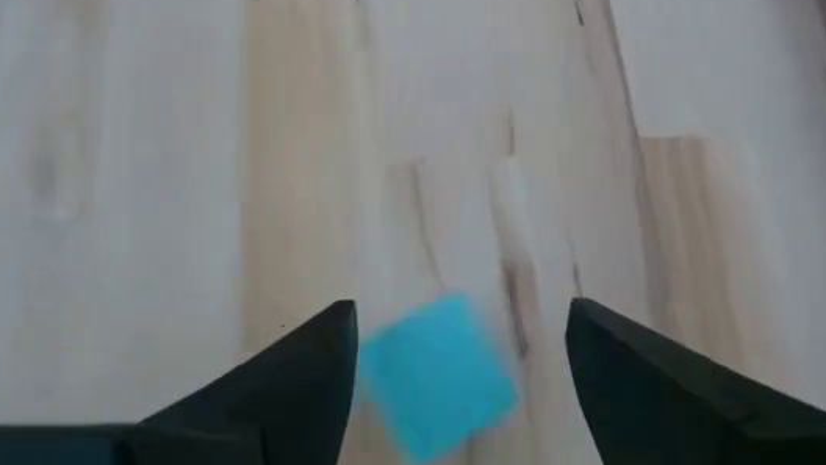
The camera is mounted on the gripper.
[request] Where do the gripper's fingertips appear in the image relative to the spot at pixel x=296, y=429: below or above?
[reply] Above
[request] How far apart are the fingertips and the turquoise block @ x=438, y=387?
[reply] Roughly 39 millimeters
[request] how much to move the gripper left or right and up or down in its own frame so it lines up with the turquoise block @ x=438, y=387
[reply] Left 5 millimeters, then down 32 millimeters
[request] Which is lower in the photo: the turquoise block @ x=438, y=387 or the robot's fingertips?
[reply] The turquoise block @ x=438, y=387
